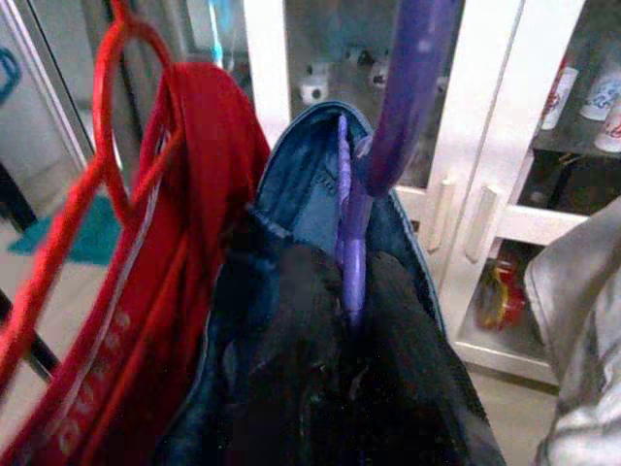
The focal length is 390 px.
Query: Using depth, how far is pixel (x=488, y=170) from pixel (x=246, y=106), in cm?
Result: ~45.6 cm
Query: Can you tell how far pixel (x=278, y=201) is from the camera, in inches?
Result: ~8.2 in
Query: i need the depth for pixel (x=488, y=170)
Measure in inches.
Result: ~22.7 in
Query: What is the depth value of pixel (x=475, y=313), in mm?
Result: ~871 mm
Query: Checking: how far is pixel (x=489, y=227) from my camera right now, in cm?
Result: ~63.9 cm
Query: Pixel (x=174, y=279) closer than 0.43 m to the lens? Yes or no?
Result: Yes
